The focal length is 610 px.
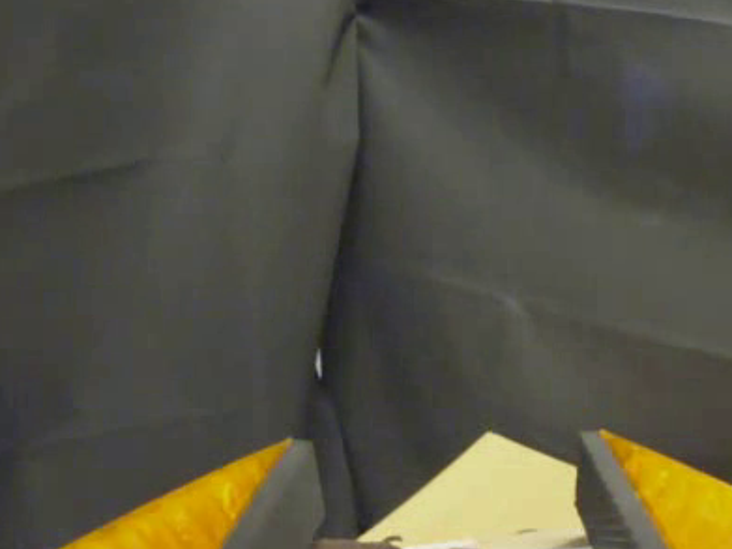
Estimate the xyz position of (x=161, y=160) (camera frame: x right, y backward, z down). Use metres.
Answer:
(-0.202, -0.550, -0.120)

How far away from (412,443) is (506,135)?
1.741 ft

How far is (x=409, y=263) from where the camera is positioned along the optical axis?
29.76 inches

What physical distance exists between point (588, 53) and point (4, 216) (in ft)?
1.939

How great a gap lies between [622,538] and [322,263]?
61.7 cm

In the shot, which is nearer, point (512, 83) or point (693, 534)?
point (693, 534)

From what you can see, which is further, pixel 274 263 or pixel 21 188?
pixel 274 263

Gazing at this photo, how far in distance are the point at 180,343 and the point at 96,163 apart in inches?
9.49

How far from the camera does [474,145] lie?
0.638 m

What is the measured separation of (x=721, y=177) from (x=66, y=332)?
2.187ft

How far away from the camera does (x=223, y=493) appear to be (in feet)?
0.422

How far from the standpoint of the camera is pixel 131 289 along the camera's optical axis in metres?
0.586

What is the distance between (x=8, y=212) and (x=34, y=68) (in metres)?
0.151

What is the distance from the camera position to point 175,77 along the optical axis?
52.0 centimetres

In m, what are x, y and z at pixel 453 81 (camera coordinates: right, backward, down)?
(0.096, -0.625, -0.242)

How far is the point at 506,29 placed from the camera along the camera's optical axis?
0.561 metres

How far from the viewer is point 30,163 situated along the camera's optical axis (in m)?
0.481

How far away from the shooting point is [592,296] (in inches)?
23.76

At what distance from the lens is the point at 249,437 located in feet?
2.421

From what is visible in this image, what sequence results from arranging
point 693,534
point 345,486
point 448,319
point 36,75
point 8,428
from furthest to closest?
point 345,486 → point 448,319 → point 8,428 → point 36,75 → point 693,534

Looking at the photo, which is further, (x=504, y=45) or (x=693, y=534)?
(x=504, y=45)

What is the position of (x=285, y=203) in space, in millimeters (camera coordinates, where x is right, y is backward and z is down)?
(-88, -641, -86)

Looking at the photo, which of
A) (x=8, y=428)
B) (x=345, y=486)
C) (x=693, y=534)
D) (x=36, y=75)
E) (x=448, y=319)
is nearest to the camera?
(x=693, y=534)
